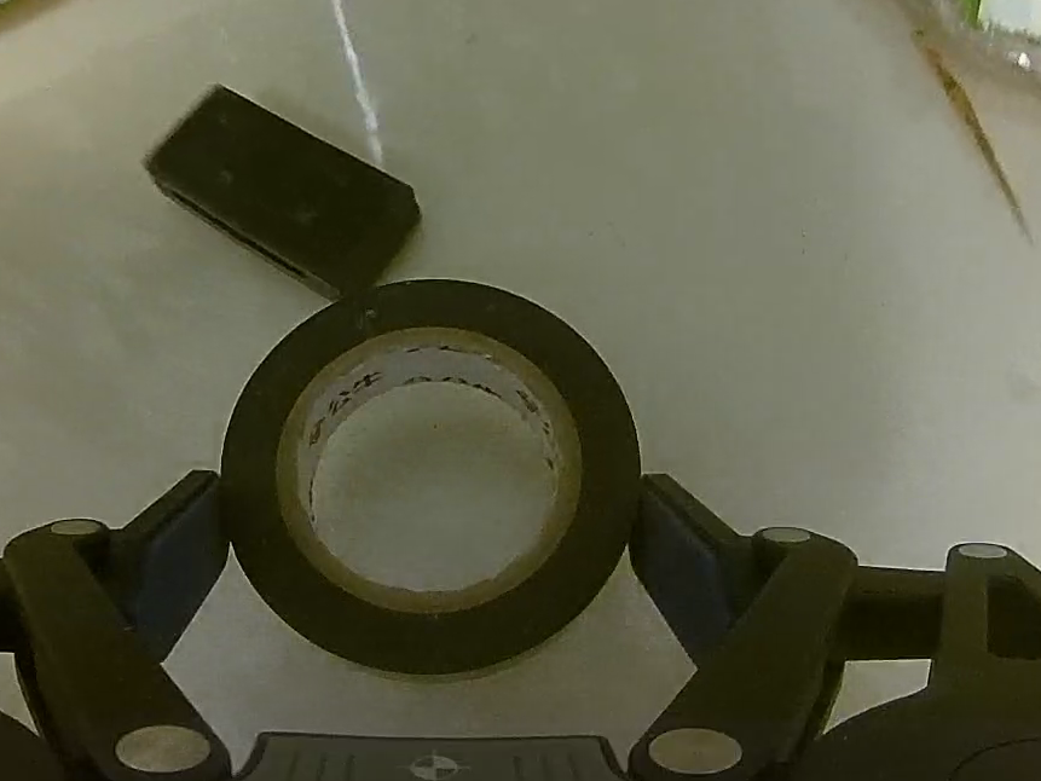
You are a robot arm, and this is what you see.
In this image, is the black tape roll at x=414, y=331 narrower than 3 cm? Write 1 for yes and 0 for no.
0
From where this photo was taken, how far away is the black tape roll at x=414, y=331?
15.1 cm
